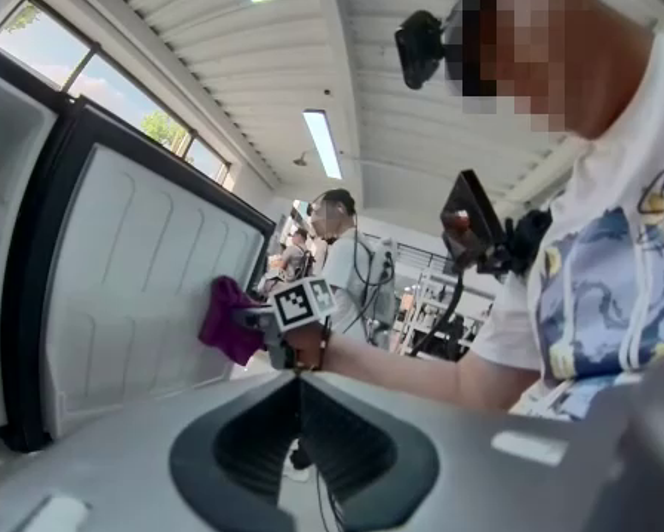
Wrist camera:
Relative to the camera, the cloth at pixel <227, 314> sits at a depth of 38.6 centimeters.
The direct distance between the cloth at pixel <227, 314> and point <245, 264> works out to 10.6 centimeters.
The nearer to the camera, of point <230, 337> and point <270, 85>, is point <230, 337>.
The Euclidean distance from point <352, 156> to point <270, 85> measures 120.4 centimeters.
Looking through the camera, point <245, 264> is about 42.2 centimeters away.
